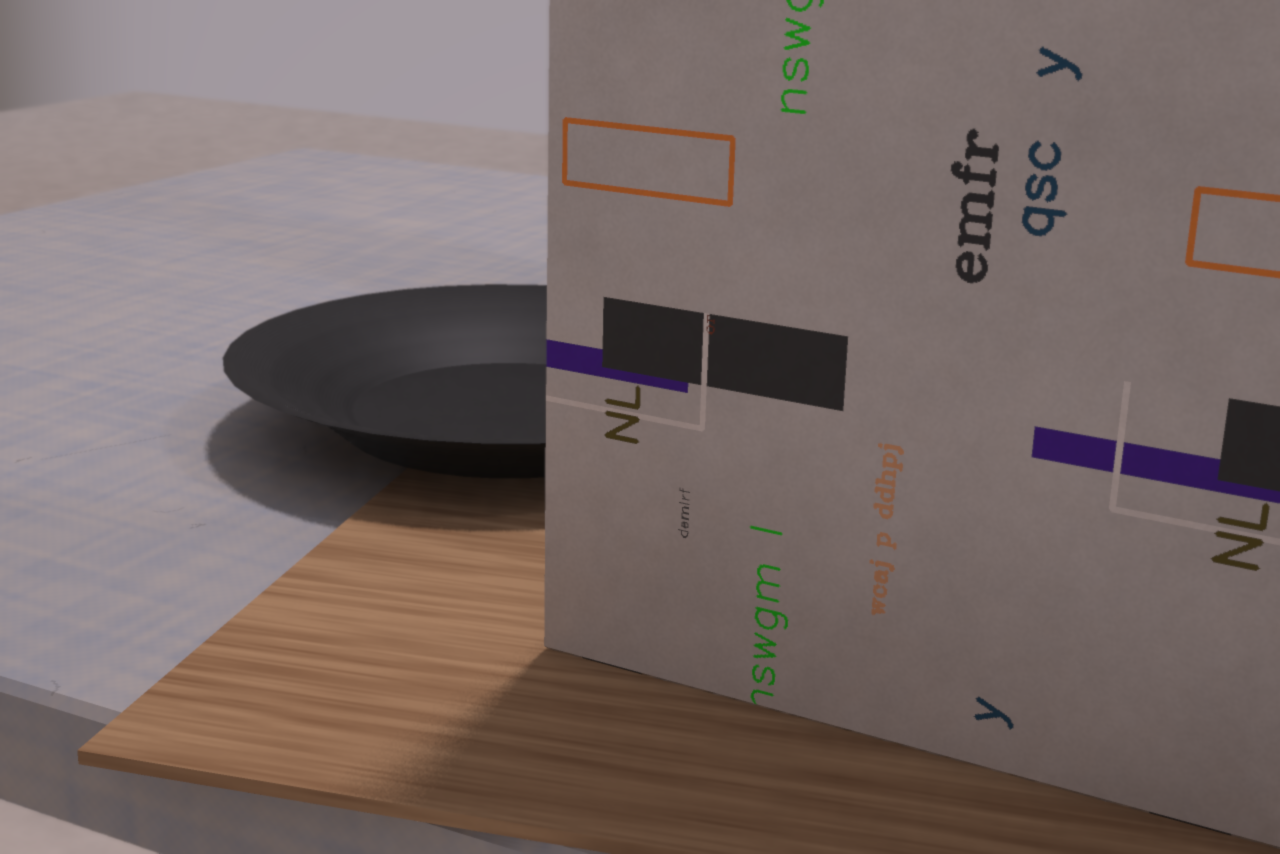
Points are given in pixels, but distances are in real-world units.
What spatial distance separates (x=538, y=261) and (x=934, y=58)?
401 mm

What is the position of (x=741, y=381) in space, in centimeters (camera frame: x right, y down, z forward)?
(1.7, -0.8, 29.5)

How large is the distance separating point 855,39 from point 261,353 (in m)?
0.24

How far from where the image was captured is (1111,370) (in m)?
0.26

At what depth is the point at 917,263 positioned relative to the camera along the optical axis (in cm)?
27.3

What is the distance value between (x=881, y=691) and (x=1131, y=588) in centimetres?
4.9

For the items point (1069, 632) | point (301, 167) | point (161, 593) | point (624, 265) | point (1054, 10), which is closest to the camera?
point (1054, 10)

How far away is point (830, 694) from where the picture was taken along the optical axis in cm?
30.3

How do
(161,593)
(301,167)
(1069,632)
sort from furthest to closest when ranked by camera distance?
(301,167) → (161,593) → (1069,632)

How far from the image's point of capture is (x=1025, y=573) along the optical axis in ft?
0.92

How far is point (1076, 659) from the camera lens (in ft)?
0.91

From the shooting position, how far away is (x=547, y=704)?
31.1 centimetres

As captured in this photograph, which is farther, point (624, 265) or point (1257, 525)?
point (624, 265)

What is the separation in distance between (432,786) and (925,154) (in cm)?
12.9

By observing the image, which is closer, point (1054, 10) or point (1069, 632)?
point (1054, 10)

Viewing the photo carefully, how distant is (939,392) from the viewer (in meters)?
0.28

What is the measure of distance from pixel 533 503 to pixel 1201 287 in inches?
7.53

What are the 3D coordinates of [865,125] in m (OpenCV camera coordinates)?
(0.036, -0.048, 0.271)

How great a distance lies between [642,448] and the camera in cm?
30.8

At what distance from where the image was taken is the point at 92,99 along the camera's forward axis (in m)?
6.15

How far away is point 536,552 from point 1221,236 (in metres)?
0.18

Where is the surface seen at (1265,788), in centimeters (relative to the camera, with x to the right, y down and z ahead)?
(9.8, 5.7, 26.9)
